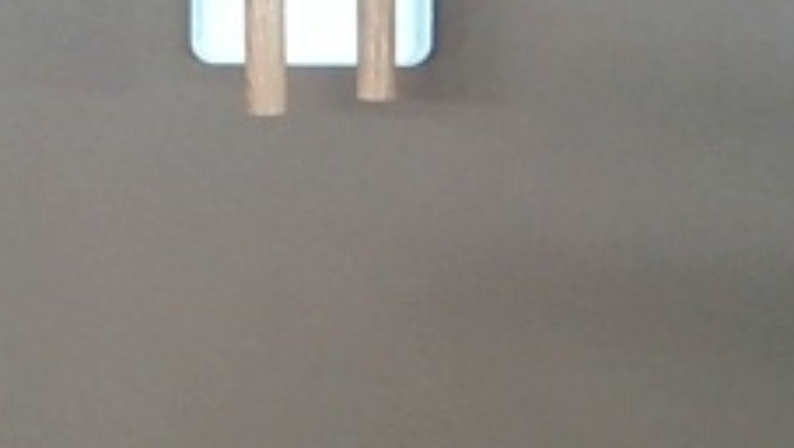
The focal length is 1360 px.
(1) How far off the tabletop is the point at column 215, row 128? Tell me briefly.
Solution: Its height is 0.000 meters.
